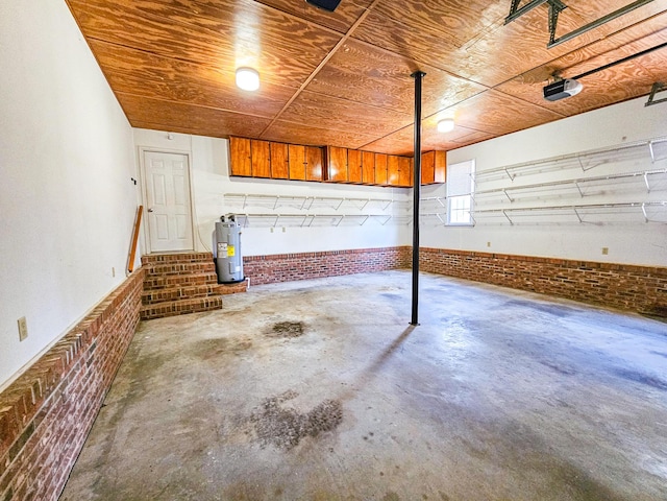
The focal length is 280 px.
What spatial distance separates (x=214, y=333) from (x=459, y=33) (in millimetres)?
4257

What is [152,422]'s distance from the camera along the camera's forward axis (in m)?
1.91

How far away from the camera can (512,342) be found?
10.1ft

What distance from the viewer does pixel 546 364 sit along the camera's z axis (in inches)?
102

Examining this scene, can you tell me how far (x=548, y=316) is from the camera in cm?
392

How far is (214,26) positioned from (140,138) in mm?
3662

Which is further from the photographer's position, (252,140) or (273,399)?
(252,140)

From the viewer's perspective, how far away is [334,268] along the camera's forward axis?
739cm

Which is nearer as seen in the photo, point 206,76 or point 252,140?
point 206,76

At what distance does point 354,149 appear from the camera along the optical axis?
7133 mm

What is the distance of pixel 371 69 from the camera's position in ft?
10.9

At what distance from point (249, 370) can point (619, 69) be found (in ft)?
17.9

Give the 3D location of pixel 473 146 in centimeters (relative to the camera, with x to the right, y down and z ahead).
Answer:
(331, -245, 652)

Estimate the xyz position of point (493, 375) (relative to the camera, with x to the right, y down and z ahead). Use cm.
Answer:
(141, 110, 243)

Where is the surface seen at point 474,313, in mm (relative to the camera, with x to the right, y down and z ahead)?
(2103, 939, 4105)

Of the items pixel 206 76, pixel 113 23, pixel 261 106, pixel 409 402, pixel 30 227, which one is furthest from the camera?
pixel 261 106

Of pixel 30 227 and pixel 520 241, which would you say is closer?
pixel 30 227

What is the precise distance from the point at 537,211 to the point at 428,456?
214 inches

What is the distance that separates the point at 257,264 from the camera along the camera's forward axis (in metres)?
6.39

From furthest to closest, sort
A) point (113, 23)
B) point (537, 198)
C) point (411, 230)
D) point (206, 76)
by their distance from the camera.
point (411, 230) → point (537, 198) → point (206, 76) → point (113, 23)

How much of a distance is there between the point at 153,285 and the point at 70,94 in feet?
9.93

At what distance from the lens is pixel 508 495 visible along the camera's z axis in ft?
4.43

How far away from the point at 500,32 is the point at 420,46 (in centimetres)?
75
